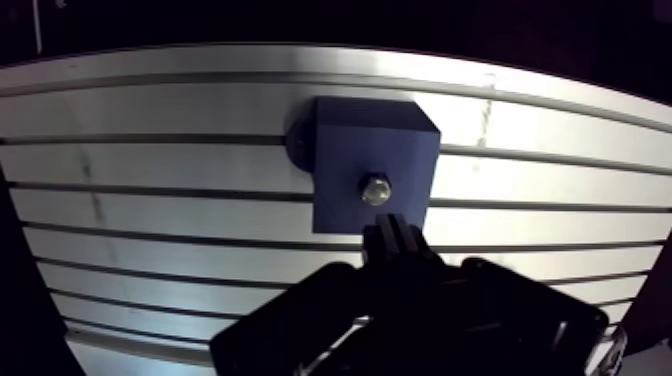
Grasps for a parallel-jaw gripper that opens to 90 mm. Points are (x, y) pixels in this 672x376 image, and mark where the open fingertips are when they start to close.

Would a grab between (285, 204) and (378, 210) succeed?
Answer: Yes

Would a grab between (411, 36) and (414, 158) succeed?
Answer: No

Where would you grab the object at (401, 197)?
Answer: [[305, 110], [440, 115]]

